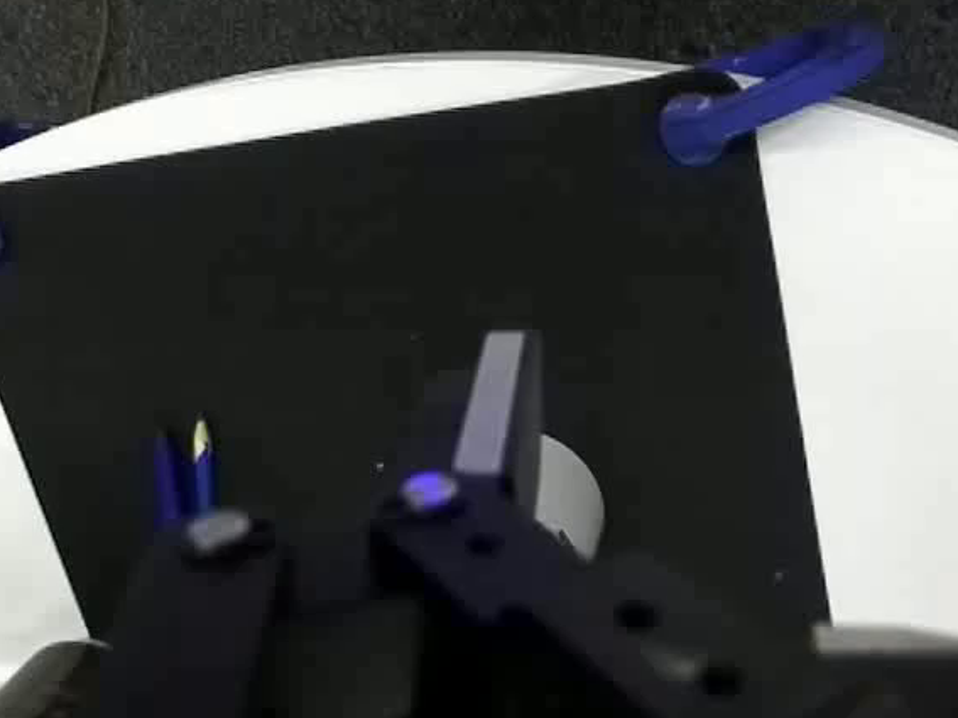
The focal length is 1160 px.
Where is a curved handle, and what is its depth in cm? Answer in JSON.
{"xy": [810, 63], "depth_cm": 44.3}
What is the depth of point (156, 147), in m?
0.496
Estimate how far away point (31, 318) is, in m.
0.530
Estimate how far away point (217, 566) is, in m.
0.105
